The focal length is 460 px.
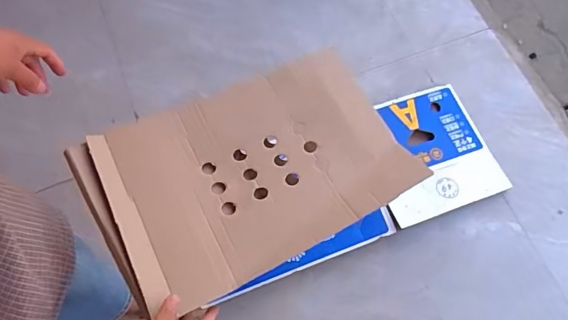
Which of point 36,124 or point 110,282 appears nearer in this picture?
point 110,282

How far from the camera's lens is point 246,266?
0.623 m

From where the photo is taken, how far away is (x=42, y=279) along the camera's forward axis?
0.645 metres

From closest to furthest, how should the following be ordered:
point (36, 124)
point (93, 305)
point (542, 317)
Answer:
point (93, 305) → point (542, 317) → point (36, 124)

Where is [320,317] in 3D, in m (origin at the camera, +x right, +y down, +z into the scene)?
(0.088, 0.381, 1.094)

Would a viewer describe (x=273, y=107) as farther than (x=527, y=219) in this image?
No

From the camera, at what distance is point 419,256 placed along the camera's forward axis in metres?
1.165

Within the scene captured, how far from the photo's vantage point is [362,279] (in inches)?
44.81

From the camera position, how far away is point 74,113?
143.0 centimetres

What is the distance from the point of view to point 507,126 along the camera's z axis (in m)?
1.282

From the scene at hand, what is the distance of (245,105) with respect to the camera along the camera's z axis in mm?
759

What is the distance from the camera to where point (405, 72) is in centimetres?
135.7

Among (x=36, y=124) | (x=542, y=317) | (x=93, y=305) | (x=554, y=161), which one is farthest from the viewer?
(x=36, y=124)

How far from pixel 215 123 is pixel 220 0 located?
96.5cm

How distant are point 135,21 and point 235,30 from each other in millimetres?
349

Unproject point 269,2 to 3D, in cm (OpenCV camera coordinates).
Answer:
(-4.9, -52.9, 153.4)

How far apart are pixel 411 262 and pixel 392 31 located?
0.716 metres

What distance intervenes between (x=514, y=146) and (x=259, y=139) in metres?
0.862

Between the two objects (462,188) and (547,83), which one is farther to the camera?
(547,83)

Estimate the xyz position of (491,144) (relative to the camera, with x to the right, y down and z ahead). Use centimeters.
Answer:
(58.0, -4.4, 126.5)

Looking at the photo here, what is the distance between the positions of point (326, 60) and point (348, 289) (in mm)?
595

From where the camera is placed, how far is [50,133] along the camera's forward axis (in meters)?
1.408

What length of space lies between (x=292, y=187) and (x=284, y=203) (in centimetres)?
3.0
